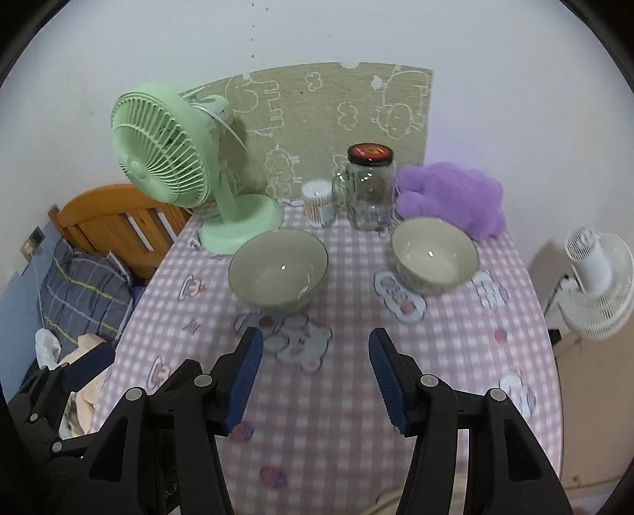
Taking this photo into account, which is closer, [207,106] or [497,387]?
[497,387]

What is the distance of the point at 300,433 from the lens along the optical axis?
228 mm

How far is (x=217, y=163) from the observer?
27.3 centimetres

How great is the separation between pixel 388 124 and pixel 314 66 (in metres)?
0.167

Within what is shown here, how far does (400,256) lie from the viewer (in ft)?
1.046

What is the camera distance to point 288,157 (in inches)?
17.63

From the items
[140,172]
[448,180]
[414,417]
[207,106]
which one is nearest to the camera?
[414,417]

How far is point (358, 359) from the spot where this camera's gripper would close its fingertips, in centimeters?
17.4

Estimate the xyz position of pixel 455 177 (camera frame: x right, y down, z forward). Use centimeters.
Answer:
(24.3, -16.3, 35.2)

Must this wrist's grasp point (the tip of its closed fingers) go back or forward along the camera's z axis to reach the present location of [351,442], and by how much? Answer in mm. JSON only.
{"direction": "forward", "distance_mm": 87}

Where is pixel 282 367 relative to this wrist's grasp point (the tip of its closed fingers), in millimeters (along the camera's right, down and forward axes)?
(-41, 81, 153)

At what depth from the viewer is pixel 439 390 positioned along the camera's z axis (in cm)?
6.8

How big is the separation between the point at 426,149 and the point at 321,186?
0.714 ft

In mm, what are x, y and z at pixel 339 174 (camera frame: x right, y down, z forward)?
(39, -155, 369)

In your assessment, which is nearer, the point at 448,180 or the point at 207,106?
the point at 207,106

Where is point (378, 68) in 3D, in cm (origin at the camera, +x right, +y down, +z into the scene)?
(10.3, -33.3, 28.6)

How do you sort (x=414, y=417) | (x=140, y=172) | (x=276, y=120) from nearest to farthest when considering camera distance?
(x=414, y=417) < (x=140, y=172) < (x=276, y=120)

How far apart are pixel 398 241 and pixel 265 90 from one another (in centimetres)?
34.8

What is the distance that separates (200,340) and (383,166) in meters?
0.367

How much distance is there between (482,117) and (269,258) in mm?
457

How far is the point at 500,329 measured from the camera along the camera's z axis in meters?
0.272

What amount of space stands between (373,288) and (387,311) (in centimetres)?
4.3

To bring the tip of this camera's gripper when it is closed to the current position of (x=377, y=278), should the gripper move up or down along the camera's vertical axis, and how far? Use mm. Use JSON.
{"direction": "up", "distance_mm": 26}

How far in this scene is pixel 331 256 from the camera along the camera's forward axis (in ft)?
1.285

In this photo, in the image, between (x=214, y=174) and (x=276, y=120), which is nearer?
(x=214, y=174)

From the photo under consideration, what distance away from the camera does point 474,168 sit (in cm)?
36.8

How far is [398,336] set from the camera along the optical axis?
29.3cm
